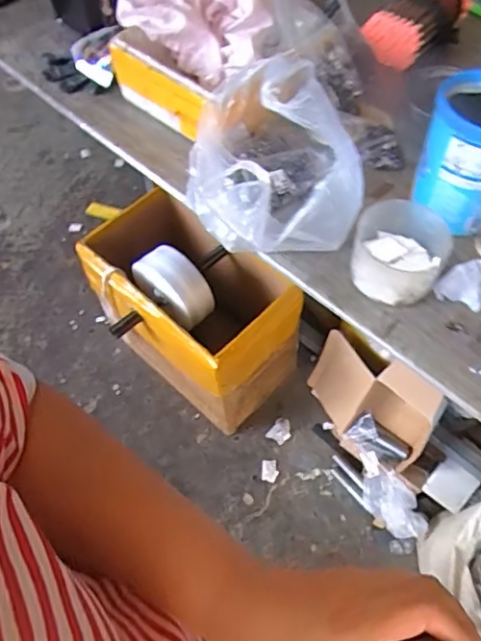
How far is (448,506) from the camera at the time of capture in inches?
46.72

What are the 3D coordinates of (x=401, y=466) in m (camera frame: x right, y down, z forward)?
(0.374, 0.338, 1.223)

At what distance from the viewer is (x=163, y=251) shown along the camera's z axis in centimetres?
119.4

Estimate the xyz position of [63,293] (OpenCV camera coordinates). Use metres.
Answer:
(-0.512, -0.081, 1.639)

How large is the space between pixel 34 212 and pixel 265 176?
1.310 meters

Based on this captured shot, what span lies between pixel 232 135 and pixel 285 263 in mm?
213

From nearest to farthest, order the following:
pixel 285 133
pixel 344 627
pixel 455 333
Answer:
1. pixel 344 627
2. pixel 455 333
3. pixel 285 133

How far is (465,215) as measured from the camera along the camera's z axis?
689 mm

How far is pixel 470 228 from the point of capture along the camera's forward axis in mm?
707

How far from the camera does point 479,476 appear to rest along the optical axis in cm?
117.2

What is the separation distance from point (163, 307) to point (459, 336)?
2.378 feet

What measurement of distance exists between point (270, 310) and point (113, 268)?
1.185 feet

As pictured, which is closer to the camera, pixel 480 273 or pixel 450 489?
pixel 480 273

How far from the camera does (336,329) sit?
1.248 m

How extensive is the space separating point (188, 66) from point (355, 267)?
437 millimetres

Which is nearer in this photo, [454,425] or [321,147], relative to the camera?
[321,147]

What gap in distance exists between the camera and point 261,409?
144.9cm

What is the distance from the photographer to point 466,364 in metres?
0.609

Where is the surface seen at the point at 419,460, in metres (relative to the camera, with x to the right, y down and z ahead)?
(0.416, 0.325, 1.220)

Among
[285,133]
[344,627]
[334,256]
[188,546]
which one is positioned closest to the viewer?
[344,627]

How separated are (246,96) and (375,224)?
0.818 ft

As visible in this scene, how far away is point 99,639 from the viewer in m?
0.225

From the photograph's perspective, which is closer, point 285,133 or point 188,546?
point 188,546
